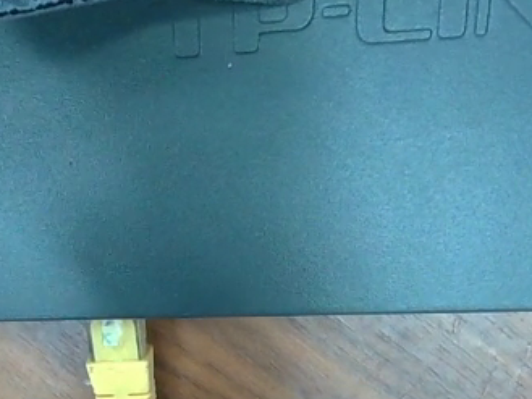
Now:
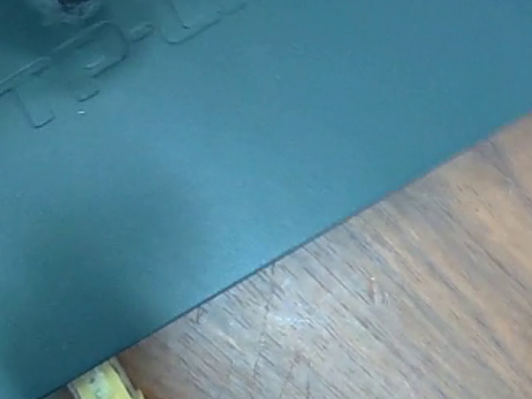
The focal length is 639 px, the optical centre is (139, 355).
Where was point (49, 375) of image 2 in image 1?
moved
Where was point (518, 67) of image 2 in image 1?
out of view
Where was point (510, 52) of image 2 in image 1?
out of view
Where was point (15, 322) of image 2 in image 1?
moved
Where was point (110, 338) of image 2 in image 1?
moved
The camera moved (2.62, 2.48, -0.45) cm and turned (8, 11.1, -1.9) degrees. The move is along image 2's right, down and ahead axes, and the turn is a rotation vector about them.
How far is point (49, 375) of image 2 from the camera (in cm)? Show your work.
Match in image 1: it moved, so can't triangulate
Estimated depth: about 11.3 cm
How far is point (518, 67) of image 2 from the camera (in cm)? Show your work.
Match in image 1: out of view, so can't triangulate
Estimated depth: about 11.6 cm
